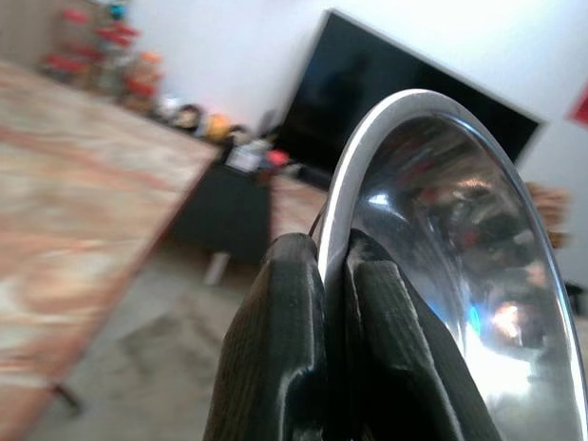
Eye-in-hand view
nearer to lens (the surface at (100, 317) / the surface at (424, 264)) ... The surface at (424, 264)
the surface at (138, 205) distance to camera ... 48.5 cm
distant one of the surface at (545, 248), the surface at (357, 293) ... The surface at (545, 248)
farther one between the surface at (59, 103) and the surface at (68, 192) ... The surface at (59, 103)
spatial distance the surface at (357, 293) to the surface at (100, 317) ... 28.0 cm
